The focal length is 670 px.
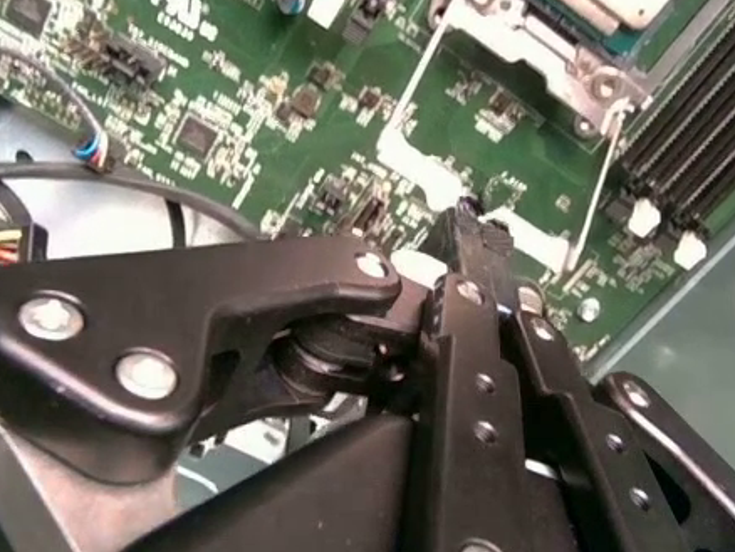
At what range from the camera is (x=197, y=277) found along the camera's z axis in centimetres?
9.1

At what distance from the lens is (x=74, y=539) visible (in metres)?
0.063

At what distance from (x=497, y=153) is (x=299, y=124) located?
0.064m

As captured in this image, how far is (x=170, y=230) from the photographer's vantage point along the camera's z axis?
0.249 meters

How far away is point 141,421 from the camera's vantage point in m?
0.066

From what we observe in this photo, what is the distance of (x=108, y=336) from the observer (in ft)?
0.242

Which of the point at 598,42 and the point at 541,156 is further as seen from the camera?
the point at 541,156

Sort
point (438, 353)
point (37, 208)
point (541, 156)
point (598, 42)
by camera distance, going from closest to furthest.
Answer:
point (438, 353) → point (598, 42) → point (541, 156) → point (37, 208)

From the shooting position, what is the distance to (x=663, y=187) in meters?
0.210

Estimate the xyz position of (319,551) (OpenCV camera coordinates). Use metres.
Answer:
(-0.005, 0.027, 0.065)

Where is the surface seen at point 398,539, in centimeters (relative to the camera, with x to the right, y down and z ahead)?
(0.3, 2.8, 7.0)

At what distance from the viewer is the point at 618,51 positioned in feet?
0.618

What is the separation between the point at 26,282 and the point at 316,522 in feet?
0.135

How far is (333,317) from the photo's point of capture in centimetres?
11.0

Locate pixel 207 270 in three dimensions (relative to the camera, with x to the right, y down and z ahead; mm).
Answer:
(-22, -1, 93)

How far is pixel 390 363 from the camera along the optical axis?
116mm

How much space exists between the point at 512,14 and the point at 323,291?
0.125 meters

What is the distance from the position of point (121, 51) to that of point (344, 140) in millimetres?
69

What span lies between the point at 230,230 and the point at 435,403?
17.2cm

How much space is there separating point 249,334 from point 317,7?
0.379 feet

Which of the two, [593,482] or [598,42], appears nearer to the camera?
[593,482]

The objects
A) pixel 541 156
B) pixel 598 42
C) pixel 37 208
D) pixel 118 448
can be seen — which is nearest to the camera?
pixel 118 448

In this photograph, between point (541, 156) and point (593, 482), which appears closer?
point (593, 482)
